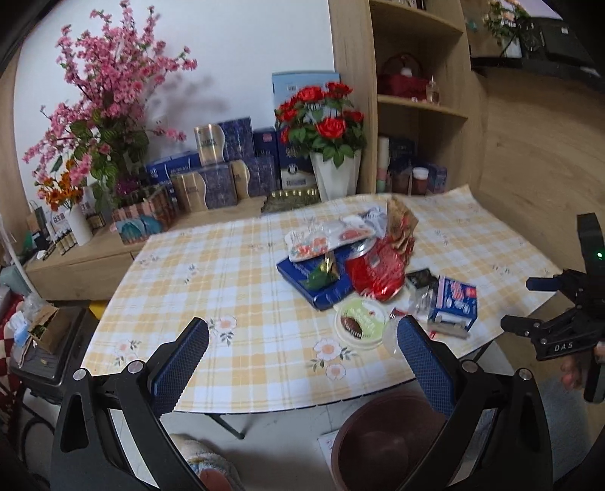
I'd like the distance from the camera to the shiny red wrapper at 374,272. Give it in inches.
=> 14.5 in
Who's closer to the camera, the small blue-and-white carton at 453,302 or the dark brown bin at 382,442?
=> the small blue-and-white carton
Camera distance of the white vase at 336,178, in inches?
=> 28.2 in
